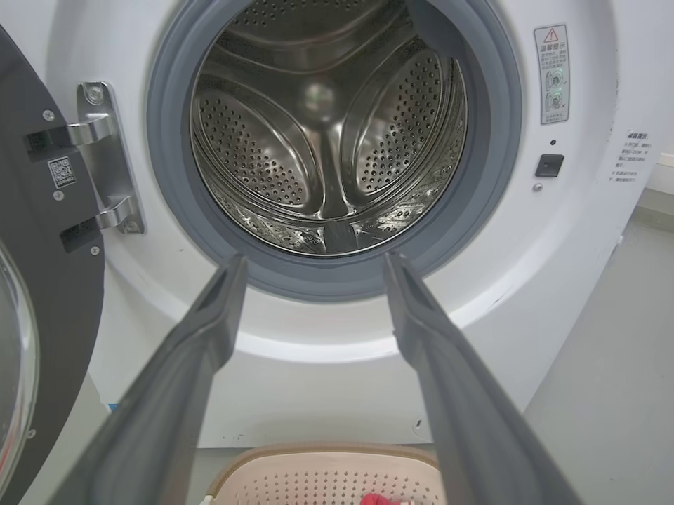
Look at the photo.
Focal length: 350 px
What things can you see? I can see an open front-loading washing machine, its door and hinge, a holed basket with something red in it, and two gray gripper fingers.
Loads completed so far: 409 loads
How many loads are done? 409 loads.
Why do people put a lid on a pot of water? A lid traps heat so the water boils faster.
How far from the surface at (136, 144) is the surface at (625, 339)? 105.0 centimetres
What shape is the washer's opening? The washer's opening is round.
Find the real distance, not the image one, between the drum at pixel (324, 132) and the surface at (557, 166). 44.4 centimetres
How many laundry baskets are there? There is one laundry basket, partly in view at the bottom.
